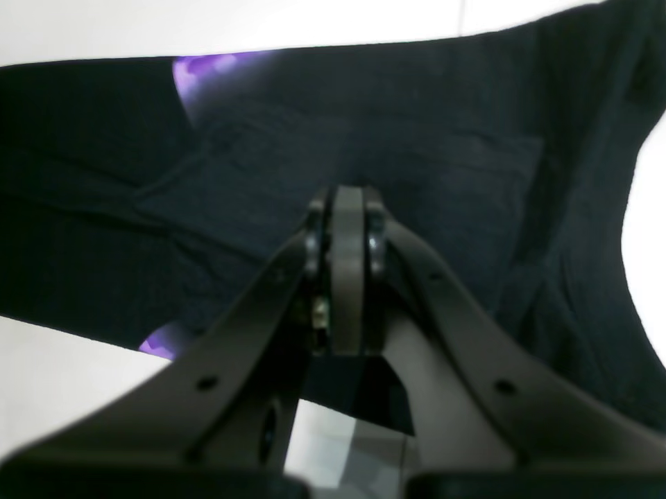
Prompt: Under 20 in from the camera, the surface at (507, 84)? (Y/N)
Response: Y

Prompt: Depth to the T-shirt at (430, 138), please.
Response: Approx. 7.9 in

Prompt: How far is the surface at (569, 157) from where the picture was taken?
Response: Approx. 7.0 in

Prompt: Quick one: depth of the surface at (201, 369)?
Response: Approx. 2.4 in

